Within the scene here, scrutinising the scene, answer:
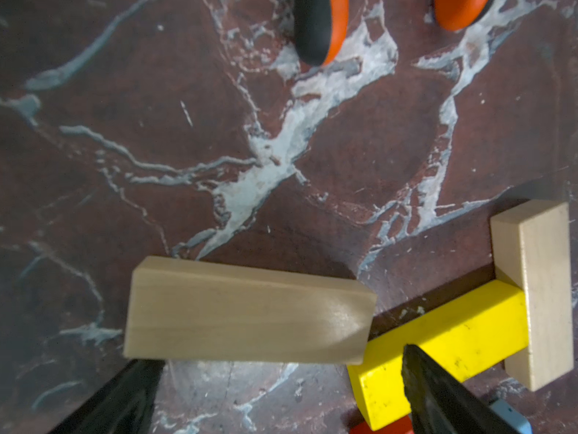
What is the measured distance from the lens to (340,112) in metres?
0.101

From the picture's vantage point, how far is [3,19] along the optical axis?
70mm

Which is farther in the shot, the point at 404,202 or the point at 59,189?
the point at 404,202

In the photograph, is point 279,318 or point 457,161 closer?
point 279,318

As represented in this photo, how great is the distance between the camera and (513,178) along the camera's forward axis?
128 millimetres

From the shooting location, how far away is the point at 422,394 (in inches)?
3.30

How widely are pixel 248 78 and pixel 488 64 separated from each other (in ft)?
0.360

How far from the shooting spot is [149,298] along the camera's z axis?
3.11 inches

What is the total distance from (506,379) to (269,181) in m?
0.179

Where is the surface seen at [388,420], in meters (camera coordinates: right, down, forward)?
(0.044, 0.085, 0.111)

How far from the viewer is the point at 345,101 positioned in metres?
0.100

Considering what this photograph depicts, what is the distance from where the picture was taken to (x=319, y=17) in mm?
72

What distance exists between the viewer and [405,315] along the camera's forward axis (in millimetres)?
124

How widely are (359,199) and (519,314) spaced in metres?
0.097

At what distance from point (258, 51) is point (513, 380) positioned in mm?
216

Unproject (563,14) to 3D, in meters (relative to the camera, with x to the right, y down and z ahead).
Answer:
(0.130, -0.090, 0.121)

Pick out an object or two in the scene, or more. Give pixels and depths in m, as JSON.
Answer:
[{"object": "plain-wood bar", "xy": [249, 313], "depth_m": 0.089}]
